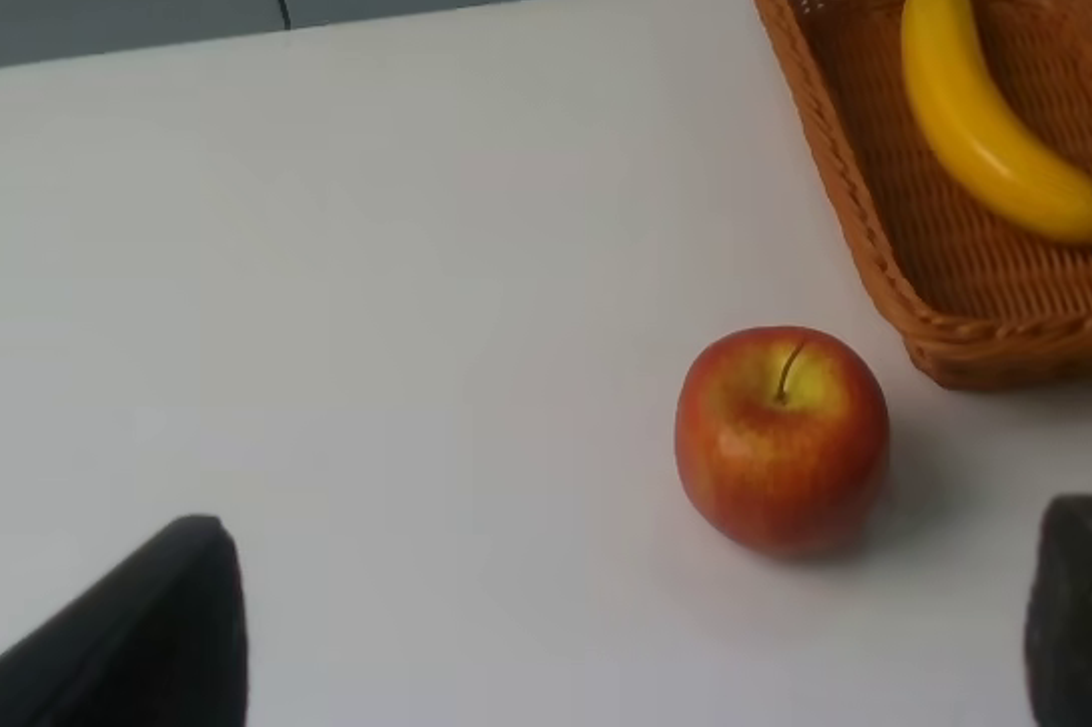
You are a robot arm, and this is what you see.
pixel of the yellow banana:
[996, 117]
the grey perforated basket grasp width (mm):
Not in frame.
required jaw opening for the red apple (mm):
74
